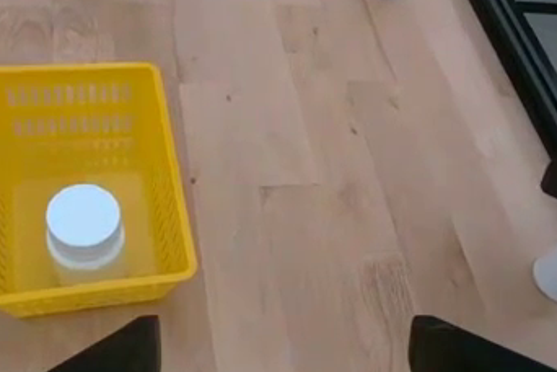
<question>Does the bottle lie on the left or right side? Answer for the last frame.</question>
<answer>left</answer>
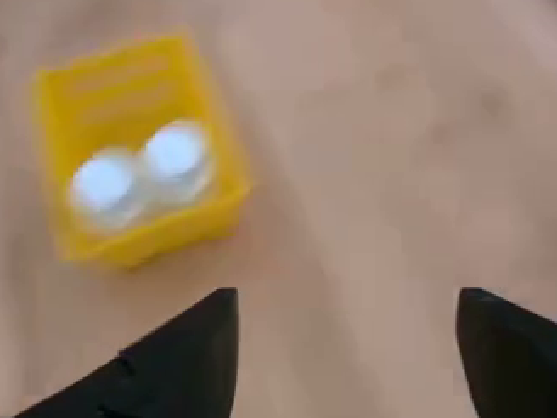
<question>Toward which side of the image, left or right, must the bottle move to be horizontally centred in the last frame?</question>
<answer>right</answer>
